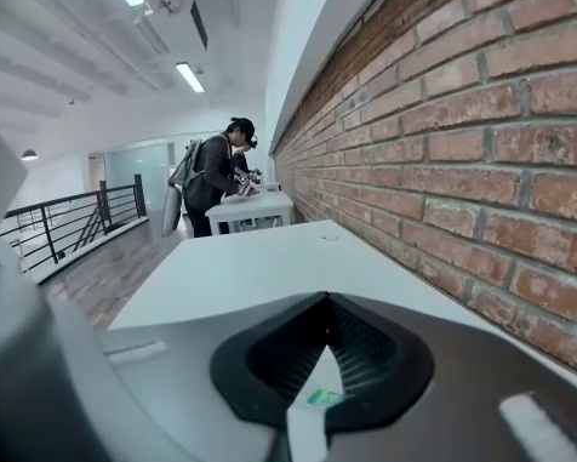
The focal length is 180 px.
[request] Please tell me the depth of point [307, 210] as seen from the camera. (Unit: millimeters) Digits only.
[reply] 1286
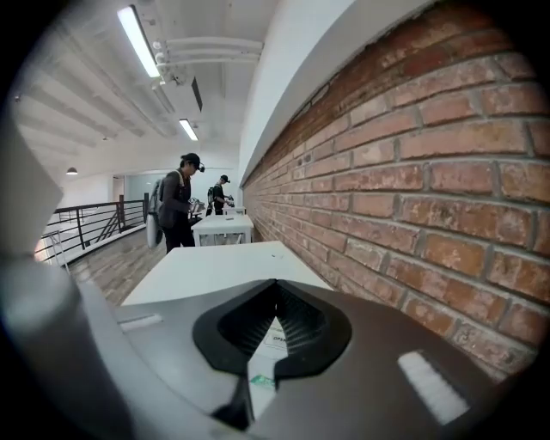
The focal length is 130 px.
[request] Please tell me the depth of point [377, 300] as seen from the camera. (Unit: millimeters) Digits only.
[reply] 212
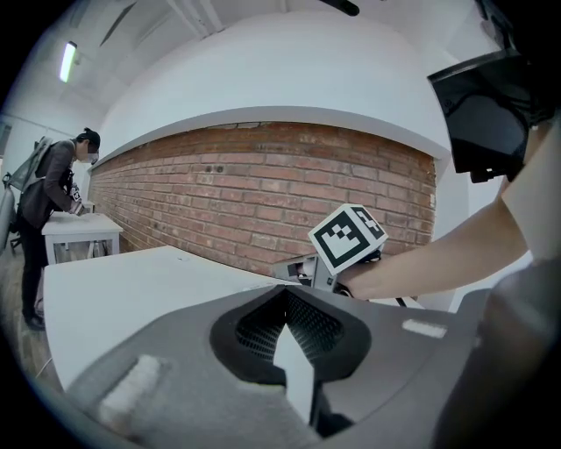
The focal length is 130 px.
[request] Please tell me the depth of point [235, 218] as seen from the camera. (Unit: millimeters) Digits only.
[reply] 544
